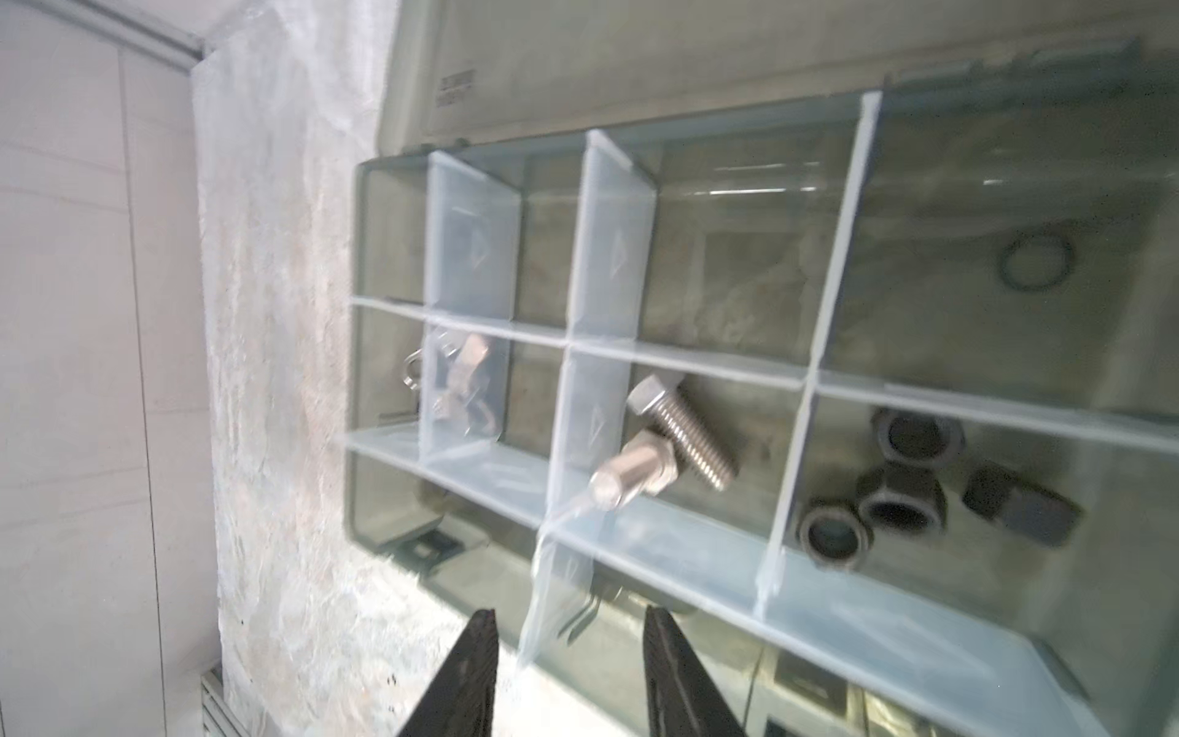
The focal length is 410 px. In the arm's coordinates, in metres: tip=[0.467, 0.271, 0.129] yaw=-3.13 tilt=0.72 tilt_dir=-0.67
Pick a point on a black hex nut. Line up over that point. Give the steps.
Black hex nut: pixel (1013, 502)
Spot straight below the gripper: (692, 516)
Error right in the picture ≈ 0.091 m
Error up in the picture ≈ 0.023 m
Picture right, in the arm's axes = (cos(yaw), sin(yaw)) = (cos(-3.13), sin(-3.13)) = (-1.000, -0.012)
Picture up, in the arm's axes = (-sin(yaw), cos(yaw)) = (0.012, -1.000)
Move = error right × picture right + error up × picture up = 0.091 × (-1.000, -0.012) + 0.023 × (0.012, -1.000) = (-0.091, -0.024) m
Goal = tip + move = (0.467, 0.271) + (-0.091, -0.024) = (0.376, 0.247) m
Length of the move = √((-0.091)² + (-0.024)²) = 0.094 m
Lined up to begin with (within 0.02 m)? 0.094 ≥ 0.02, so no
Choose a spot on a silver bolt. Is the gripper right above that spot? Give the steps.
Silver bolt: pixel (653, 400)
Spot straight below the gripper: (692, 516)
Error right in the picture ≈ -0.010 m
Error up in the picture ≈ 0.046 m
Picture right, in the arm's axes = (cos(yaw), sin(yaw)) = (cos(-3.13), sin(-3.13)) = (-1.000, -0.012)
Picture up, in the arm's axes = (-sin(yaw), cos(yaw)) = (0.012, -1.000)
Move = error right × picture right + error up × picture up = -0.010 × (-1.000, -0.012) + 0.046 × (0.012, -1.000) = (0.011, -0.046) m
Goal = tip + move = (0.467, 0.271) + (0.011, -0.046) = (0.478, 0.225) m
Length of the move = √(0.011² + (-0.046)²) = 0.047 m
Lined up (within 0.02 m)? 0.047 ≥ 0.02, so no
